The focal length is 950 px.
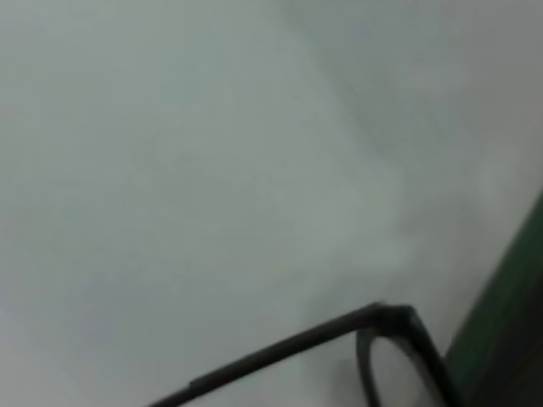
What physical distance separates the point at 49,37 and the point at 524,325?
0.423ft

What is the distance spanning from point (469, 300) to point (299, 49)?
0.237 feet

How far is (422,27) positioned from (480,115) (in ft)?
0.084

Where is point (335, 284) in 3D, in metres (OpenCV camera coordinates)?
(0.015, 0.019, 0.222)

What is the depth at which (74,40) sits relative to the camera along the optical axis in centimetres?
20.6

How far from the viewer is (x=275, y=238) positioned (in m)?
0.218

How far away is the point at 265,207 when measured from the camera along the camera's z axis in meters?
0.218

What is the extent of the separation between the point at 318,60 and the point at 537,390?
9.3 cm

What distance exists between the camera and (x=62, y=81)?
205mm

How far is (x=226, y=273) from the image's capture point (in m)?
0.215

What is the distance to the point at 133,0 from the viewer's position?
20.9 centimetres

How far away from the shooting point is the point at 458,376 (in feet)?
0.749

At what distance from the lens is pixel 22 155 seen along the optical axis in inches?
7.95

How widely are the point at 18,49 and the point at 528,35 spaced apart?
0.400ft

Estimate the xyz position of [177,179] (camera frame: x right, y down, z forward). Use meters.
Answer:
(-0.021, -0.005, 0.212)

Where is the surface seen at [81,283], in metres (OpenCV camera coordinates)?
(-0.041, 0.017, 0.205)

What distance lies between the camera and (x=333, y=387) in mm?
221
